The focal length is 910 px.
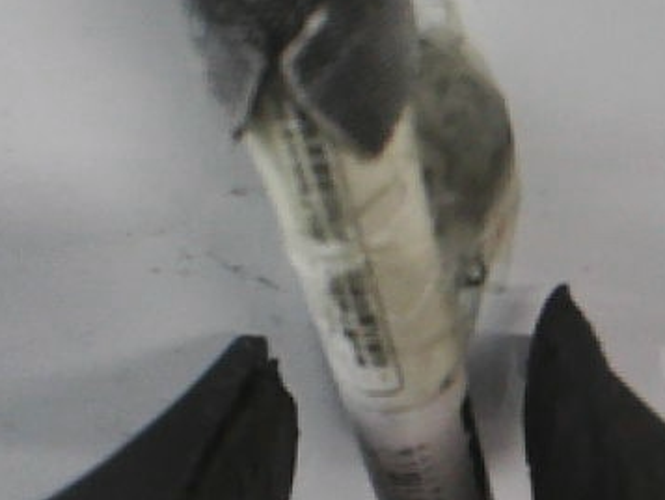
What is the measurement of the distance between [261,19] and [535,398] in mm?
64

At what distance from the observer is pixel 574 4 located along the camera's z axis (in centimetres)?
10.0

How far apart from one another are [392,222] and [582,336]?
3.4cm

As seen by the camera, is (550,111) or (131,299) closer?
(550,111)

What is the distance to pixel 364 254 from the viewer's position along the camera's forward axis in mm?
93

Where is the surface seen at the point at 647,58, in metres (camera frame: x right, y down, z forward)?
(0.037, -0.022, 0.103)

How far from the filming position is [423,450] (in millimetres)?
108

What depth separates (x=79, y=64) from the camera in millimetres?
111

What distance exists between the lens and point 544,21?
3.99 inches

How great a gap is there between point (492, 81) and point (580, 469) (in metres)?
0.045

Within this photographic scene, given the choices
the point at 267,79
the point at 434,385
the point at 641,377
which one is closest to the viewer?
the point at 267,79

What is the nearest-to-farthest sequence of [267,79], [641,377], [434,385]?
[267,79] → [434,385] → [641,377]

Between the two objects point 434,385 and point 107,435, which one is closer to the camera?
point 434,385

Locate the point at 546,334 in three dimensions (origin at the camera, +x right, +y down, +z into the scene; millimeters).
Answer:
(27, 11, 113)

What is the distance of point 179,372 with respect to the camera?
0.136 meters

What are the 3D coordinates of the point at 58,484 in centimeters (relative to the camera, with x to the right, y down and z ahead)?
(-4.3, 3.7, 15.2)

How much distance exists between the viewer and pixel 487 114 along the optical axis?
3.96 inches

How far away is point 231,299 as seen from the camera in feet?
0.421

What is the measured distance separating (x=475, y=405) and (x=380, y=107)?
0.060 metres

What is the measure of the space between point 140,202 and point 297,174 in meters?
0.039

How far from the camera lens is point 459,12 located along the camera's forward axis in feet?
0.334

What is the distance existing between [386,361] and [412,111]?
28 millimetres

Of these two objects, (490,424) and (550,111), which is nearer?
(550,111)
